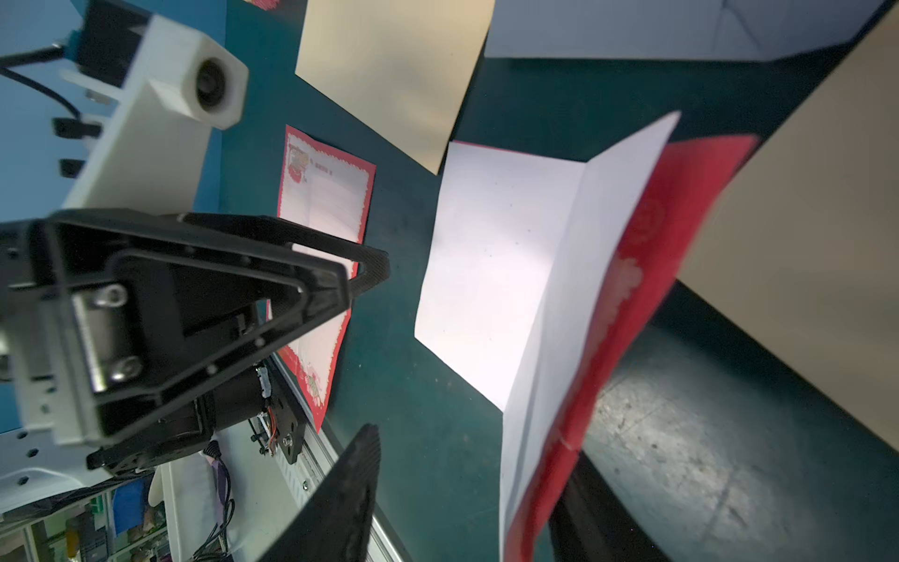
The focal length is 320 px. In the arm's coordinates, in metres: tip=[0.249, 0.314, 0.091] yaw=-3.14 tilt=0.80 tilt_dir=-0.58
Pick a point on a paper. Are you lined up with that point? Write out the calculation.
Paper: at (388, 55)
Where the gripper would land if it went straight down: (557, 368)
Gap right in the image ~ -0.123 m
Gap up in the image ~ 0.180 m
Image right, in the arm's axes = (cos(yaw), sin(yaw)) = (cos(-3.14), sin(-3.14)) = (-1.000, -0.002)
Image up, in the arm's axes = (-sin(yaw), cos(yaw)) = (0.002, -1.000)
Move = gap right * image right + gap up * image up = -0.123 * (-1.000, -0.002) + 0.180 * (0.002, -1.000) = (0.123, -0.180) m
Goal = tip + move = (0.249, 0.314) + (0.123, -0.180) = (0.372, 0.134) m
Length of the move = sqrt(0.123**2 + (-0.180)**2) = 0.218 m
Lined up (within 0.02 m)? 0.218 >= 0.02, so no
